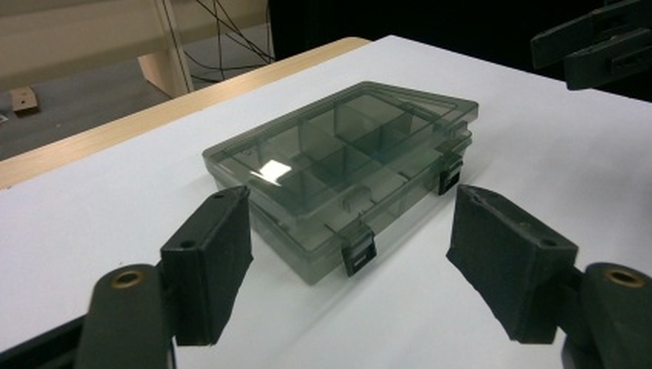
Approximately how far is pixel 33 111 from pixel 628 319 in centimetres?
236.5

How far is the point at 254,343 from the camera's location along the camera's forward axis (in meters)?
0.20

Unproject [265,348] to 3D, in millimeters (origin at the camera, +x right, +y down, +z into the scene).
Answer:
(-36, 97, 198)

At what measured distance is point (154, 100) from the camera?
1.84 metres

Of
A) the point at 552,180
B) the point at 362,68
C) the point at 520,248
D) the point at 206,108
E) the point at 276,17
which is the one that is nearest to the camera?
the point at 520,248

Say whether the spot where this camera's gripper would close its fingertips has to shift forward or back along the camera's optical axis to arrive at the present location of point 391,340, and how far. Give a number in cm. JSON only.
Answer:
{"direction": "forward", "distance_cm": 8.8}

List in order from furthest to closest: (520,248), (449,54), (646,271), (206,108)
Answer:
1. (449,54)
2. (206,108)
3. (646,271)
4. (520,248)

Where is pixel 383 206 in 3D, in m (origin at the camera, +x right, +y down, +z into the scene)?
(0.042, 0.016, 0.244)

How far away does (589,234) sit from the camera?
0.27 m

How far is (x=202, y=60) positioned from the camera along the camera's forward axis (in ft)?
7.20

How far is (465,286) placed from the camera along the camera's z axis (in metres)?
0.23

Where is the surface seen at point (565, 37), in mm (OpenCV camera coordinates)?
(179, -110, 247)

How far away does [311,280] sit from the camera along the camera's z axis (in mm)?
226

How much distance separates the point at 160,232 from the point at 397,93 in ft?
0.85

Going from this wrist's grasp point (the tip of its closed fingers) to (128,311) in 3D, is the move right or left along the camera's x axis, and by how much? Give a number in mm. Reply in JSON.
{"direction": "left", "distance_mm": 43}

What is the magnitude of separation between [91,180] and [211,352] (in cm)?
22.1

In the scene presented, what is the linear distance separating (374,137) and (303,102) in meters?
0.16

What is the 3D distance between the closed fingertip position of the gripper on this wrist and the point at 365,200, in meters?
0.14

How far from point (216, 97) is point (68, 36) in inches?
48.83

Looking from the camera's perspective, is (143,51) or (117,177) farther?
(143,51)

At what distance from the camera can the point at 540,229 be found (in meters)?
0.07

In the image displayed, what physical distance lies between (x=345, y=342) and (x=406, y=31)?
1.18 meters

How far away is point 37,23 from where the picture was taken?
1.21 m

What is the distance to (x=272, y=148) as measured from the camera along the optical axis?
29.8 cm

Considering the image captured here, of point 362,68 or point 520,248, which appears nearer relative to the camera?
point 520,248

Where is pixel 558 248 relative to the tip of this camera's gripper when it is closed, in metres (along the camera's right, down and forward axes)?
(0.037, 0.005, -0.047)

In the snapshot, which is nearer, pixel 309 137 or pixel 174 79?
pixel 309 137
